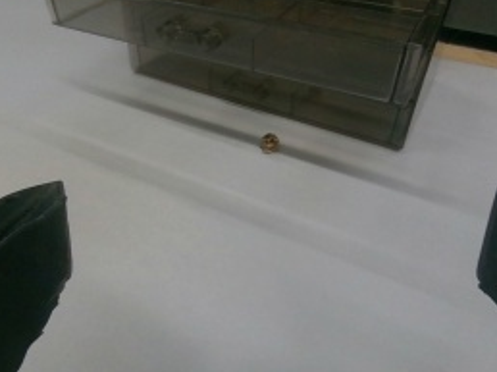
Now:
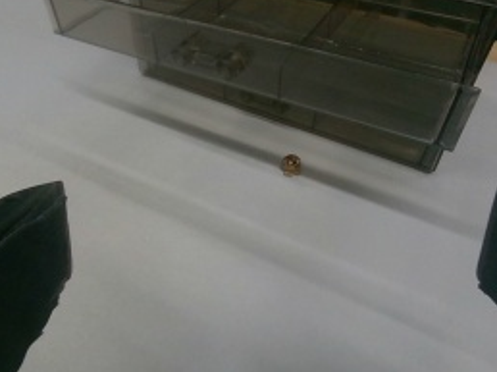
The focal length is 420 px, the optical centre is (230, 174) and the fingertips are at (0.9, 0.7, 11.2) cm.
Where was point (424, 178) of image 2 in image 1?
[394, 154]
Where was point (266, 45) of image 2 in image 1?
[241, 22]
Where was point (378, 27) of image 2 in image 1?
[345, 15]
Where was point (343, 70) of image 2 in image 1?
[307, 38]
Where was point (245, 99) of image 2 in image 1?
[228, 88]
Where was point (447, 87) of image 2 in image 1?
[397, 45]
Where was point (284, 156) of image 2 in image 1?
[263, 135]
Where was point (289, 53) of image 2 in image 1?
[261, 29]
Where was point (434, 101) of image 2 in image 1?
[388, 61]
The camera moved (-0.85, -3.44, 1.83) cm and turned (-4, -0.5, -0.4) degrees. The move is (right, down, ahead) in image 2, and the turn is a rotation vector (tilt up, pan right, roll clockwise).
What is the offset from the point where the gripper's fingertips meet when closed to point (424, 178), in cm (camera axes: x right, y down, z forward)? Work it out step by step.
Match in image 1: (394, 154)
Lens distortion: small
Without the rotation = (394, 154) rotated by (4, 0.5, 0.4) degrees = (399, 126)
Shift in y = 126 - 178 = -52 px
Pixels from centre = 126 - 174 = -48 px
Depth = (focal length * move down - pixels from centre * move ahead) / shift = (420 * (-3.44) - (-48) * 1.83) / (-52) = (-1444.8 - (-87.84)) / (-52) = -1356.96 / (-52) = 26.1 cm
Right of the camera = (x - centre x) * depth / focal length = (424 - 230) * 26.1 / 420 = 12.1 cm
Down from the camera = (y - centre y) * depth / focal length = (178 - 174) * 26.1 / 420 = 0.2 cm
From the fingertips = (right, down, depth) - fingertips = (12.1, 0.2, 26.1) - (0.9, 0.7, 11.2) = (11.2, -0.5, 14.9) cm
Between the fingers? no
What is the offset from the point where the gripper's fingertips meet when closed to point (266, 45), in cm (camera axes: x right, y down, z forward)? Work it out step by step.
Match in image 1: (241, 22)
Lens distortion: small
Without the rotation = (241, 22) rotated by (4, 0.5, 0.4) degrees = (246, -12)
Shift in y = -12 - 45 = -57 px
Pixels from centre = -12 - 174 = -186 px
Depth = (focal length * move down - pixels from centre * move ahead) / shift = (420 * (-3.44) - (-186) * 1.83) / (-57) = (-1444.8 - (-340.38)) / (-57) = -1104.42 / (-57) = 19.4 cm
Right of the camera = (x - centre x) * depth / focal length = (266 - 230) * 19.4 / 420 = 1.7 cm
Down from the camera = (y - centre y) * depth / focal length = (45 - 174) * 19.4 / 420 = -6.0 cm
From the fingertips = (right, down, depth) - fingertips = (1.7, -6.0, 19.4) - (0.9, 0.7, 11.2) = (0.8, -6.7, 8.2) cm
Between the fingers? no
